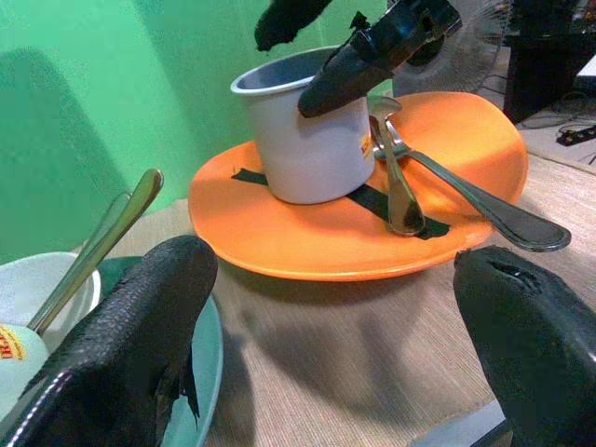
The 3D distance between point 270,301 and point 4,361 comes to 0.143 meters.
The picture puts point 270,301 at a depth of 0.256 meters.
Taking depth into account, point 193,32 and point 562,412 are 0.362 meters apart.
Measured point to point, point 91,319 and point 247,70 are 0.343 meters apart.
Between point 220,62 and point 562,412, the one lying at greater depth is point 220,62.
